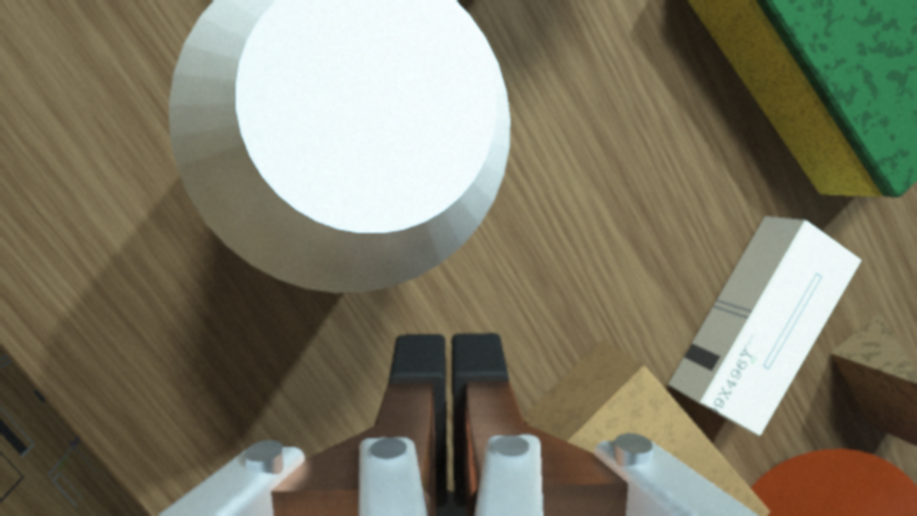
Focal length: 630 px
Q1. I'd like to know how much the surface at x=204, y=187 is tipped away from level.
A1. 58 deg

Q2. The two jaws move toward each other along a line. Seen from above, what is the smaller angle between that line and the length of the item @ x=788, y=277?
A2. 58 deg

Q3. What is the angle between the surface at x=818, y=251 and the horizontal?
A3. 0 deg

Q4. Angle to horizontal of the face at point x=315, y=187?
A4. 0 deg

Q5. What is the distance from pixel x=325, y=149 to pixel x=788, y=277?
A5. 20.9 cm

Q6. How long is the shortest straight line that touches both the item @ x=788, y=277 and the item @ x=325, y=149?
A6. 12.7 cm

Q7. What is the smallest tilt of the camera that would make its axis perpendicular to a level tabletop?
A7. 15 deg

